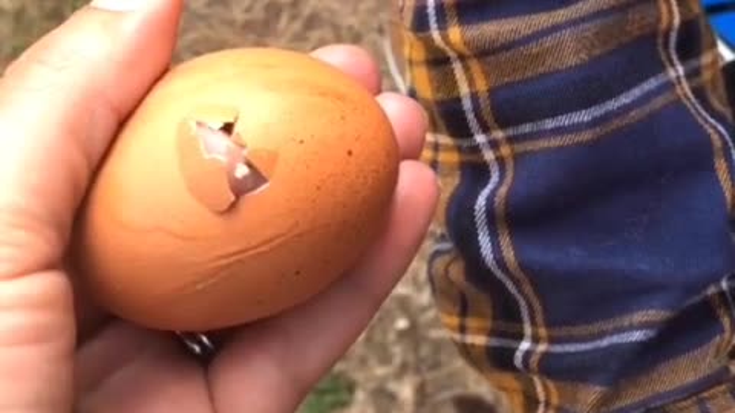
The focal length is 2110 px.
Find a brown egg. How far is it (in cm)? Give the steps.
Position in the image: (236, 193)
Edges: (86, 288), (374, 101)
Size in the image = √((374 − 86)² + (288 − 101)²) = 343 px
Actual size ≈ 5.6 cm
Distance from the camera = focal length × actual size ÷ size in the image = 2110 × 5.6 ÷ 343 = 34.4 cm
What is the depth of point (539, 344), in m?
0.450
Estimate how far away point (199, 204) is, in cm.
34.1
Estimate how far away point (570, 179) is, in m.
0.435
